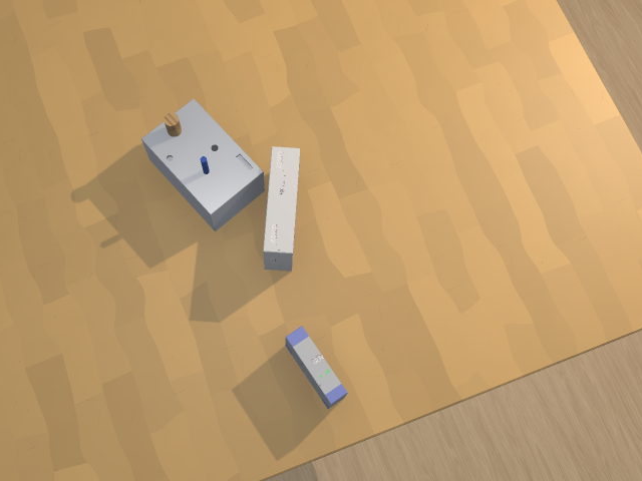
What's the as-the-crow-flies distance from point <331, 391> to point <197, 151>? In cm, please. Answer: 32.6 cm
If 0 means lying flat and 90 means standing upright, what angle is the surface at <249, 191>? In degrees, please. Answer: 90°
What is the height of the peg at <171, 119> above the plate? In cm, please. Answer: 3.0 cm
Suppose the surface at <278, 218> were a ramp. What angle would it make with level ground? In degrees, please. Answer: 0°
